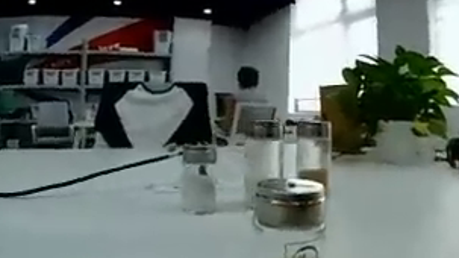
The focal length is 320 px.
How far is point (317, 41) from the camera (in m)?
3.918
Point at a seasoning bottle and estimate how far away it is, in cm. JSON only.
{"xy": [290, 205], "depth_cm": 17.7}
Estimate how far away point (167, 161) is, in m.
0.816
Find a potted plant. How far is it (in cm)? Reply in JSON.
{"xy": [397, 97], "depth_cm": 88.6}
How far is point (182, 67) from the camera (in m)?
5.084
